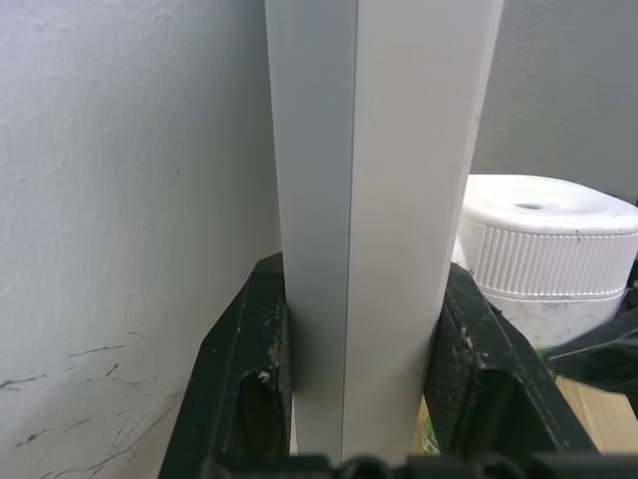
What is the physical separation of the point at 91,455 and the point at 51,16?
9.6cm

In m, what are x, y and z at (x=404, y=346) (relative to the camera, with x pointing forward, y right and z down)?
(0.069, 0.015, 0.019)

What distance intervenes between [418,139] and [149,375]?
3.70 inches

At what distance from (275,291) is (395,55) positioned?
0.141 feet

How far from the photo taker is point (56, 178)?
0.237ft

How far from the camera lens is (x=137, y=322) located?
98 mm

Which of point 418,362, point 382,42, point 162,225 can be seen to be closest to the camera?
point 382,42

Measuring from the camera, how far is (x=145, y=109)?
0.084 m

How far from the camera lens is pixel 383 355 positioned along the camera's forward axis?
2.71 inches

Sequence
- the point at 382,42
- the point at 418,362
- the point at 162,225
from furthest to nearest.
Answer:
the point at 162,225, the point at 418,362, the point at 382,42

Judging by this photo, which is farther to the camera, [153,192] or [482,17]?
[153,192]

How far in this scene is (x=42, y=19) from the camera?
0.207 ft

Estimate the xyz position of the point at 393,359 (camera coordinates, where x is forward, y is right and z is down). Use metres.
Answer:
(0.070, 0.014, 0.022)

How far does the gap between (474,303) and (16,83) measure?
84 mm

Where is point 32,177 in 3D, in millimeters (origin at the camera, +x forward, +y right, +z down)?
(68, -50, -11)

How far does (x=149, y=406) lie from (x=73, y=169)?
0.069m

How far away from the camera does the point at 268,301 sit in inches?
2.70

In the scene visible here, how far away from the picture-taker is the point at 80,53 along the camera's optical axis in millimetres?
70

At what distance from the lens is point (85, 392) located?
0.090m

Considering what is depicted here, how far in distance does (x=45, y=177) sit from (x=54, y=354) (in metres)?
0.037

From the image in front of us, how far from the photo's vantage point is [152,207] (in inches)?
3.64

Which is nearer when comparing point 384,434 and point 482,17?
point 482,17

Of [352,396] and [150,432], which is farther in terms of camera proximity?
[150,432]
